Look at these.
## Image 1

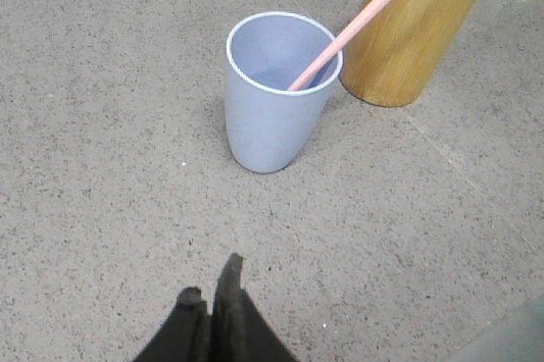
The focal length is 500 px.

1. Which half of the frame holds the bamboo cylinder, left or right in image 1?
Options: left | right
right
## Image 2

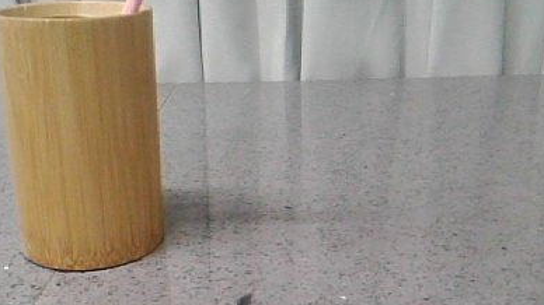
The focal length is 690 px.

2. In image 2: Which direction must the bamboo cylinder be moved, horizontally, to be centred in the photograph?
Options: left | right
right
